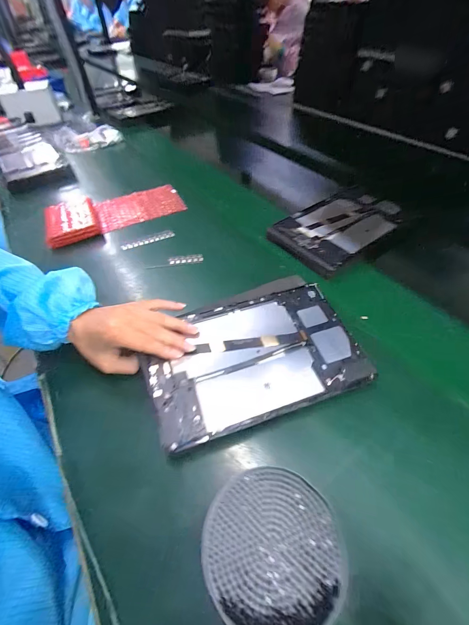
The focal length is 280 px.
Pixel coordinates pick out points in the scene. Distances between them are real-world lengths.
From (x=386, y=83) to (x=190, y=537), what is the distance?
116.4cm

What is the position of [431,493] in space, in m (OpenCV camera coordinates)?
(0.183, 0.168, 0.261)

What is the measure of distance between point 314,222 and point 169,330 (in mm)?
347

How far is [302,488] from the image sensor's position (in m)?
0.26

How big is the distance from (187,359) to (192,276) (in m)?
0.20

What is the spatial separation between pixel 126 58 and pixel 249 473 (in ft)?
9.28

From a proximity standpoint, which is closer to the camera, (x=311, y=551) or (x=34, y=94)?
(x=311, y=551)

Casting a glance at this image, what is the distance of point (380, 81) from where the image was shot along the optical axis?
32.98 inches

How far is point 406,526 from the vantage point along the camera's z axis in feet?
0.82

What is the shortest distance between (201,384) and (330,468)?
0.510ft

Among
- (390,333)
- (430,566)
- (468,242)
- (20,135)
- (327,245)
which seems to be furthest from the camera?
(20,135)

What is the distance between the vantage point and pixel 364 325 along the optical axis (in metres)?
0.39

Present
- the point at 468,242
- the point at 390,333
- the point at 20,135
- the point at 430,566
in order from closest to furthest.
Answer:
the point at 430,566 < the point at 390,333 < the point at 468,242 < the point at 20,135

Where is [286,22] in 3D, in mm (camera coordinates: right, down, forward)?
(264, -1488, 1441)

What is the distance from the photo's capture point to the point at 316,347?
1.097 feet

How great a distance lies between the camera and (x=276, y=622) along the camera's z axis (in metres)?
0.21

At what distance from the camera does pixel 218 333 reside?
1.141 feet

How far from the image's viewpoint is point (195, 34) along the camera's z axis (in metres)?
1.65

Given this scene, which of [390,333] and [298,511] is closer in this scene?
[298,511]

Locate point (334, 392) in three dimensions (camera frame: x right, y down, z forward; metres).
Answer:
(0.108, 0.086, 0.305)

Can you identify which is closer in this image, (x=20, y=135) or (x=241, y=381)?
(x=241, y=381)

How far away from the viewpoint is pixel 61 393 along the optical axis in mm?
353

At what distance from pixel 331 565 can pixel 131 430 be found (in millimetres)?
229
